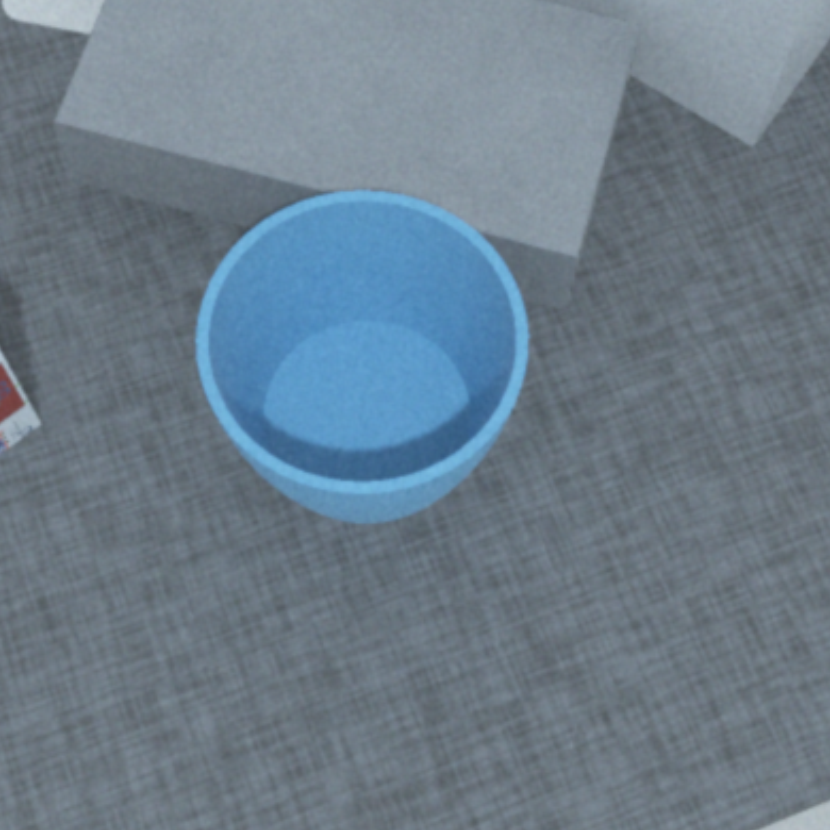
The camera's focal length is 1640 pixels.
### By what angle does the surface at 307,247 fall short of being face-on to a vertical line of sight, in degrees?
82

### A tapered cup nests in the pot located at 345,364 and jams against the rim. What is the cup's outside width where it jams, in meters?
0.098

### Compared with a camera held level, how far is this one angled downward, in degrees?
68

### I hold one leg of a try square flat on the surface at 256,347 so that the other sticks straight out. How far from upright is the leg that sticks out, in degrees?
77

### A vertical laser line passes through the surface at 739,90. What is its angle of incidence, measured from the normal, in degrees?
90

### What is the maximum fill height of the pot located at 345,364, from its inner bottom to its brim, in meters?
0.067

